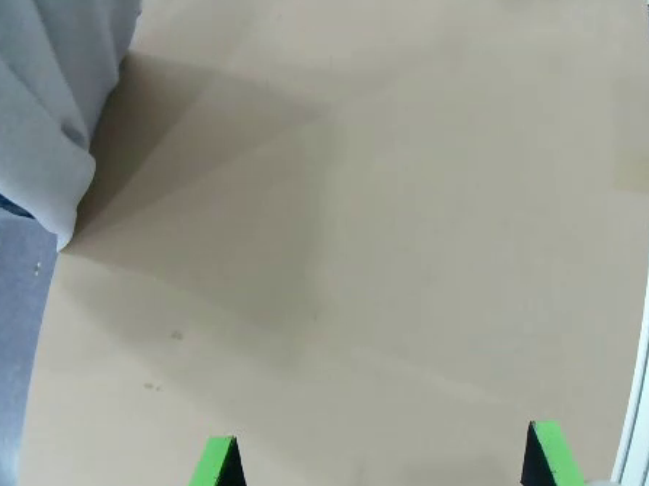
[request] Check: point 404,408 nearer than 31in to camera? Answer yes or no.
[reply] Yes
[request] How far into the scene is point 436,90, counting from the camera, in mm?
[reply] About 466mm
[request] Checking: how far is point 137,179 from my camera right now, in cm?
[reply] About 53.7cm
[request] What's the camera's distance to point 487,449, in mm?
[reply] About 381mm
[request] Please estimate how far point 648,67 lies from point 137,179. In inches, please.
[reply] About 20.9in
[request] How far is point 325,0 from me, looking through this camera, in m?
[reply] About 0.527m
